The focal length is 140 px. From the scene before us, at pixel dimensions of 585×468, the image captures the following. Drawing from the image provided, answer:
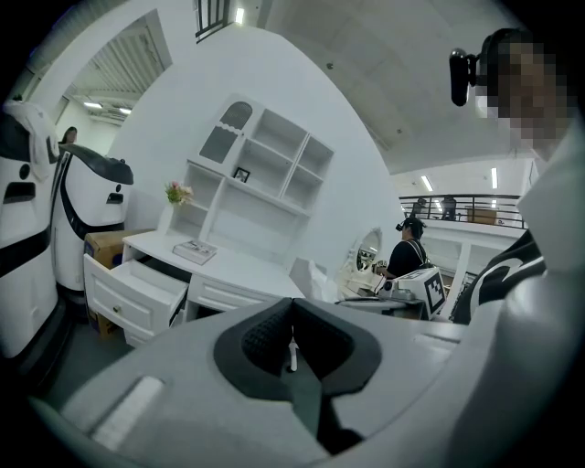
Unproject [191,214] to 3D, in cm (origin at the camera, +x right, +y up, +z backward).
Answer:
(-86.5, 15.3, -102.5)

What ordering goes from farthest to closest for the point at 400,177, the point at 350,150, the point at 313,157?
1. the point at 400,177
2. the point at 350,150
3. the point at 313,157

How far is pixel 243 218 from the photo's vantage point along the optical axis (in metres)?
1.18

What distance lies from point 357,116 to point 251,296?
8.005 ft

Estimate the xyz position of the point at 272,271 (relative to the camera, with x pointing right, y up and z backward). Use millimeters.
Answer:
(-153, -306, -1052)

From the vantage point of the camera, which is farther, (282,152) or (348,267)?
(348,267)

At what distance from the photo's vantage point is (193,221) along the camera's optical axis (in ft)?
3.40

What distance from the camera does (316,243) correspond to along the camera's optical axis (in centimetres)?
146.2

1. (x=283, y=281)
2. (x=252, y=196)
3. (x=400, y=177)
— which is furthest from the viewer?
(x=400, y=177)

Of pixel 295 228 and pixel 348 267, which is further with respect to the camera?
pixel 348 267

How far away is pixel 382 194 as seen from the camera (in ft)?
5.86

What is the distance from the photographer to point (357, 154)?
1536 millimetres

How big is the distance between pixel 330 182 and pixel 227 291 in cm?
138.5

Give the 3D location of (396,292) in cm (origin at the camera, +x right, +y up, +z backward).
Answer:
(16.9, -9.8, -18.2)

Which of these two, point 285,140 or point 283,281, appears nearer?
point 283,281

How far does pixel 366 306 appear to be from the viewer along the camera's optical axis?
161 mm

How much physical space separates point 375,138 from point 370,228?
528.6 centimetres

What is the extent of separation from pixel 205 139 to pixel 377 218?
2138mm

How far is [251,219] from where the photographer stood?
1207 millimetres

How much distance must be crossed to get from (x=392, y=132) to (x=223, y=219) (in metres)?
6.53

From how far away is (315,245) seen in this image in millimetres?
1460

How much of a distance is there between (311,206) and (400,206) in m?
1.96

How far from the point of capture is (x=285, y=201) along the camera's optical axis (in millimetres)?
1037
